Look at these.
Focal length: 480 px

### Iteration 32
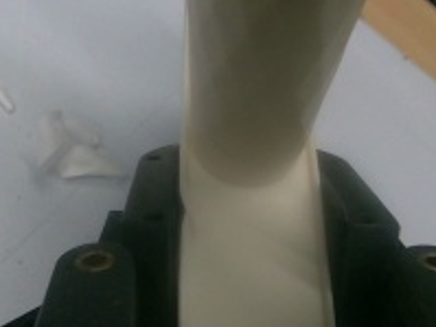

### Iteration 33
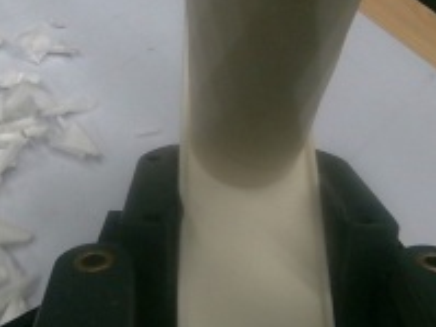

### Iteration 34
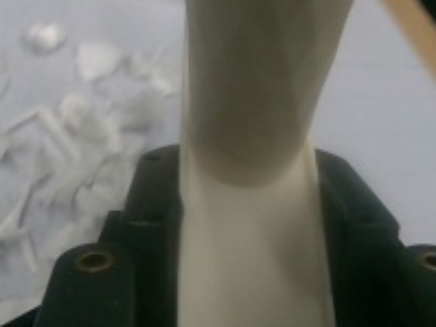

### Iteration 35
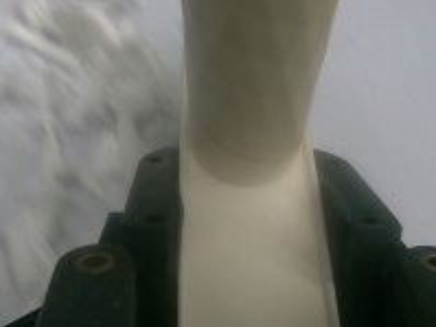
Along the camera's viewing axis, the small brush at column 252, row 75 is 7.9 cm out.
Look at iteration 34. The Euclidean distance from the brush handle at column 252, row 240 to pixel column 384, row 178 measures 22.3 cm.
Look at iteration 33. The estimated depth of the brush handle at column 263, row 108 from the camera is 8.4 cm.
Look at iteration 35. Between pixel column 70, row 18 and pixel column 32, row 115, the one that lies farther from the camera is pixel column 70, row 18.
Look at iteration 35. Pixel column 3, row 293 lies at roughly 13.2 cm from the camera.
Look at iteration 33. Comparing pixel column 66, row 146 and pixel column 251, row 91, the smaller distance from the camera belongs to pixel column 251, row 91.
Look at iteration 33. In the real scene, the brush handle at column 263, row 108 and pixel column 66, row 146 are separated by 15.4 cm, point to point.
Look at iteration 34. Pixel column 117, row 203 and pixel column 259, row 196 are 12.1 cm apart.
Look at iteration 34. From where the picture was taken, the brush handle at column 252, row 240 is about 8.6 cm away.
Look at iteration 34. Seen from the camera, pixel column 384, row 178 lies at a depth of 28.9 cm.
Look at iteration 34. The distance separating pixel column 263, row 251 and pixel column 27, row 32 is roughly 19.8 cm.
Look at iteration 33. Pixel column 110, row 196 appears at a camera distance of 20.8 cm.
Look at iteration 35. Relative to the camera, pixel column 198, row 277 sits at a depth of 8.2 cm.
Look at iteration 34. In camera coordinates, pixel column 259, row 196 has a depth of 9.1 cm.
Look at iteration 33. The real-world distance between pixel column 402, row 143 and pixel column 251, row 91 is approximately 21.9 cm.
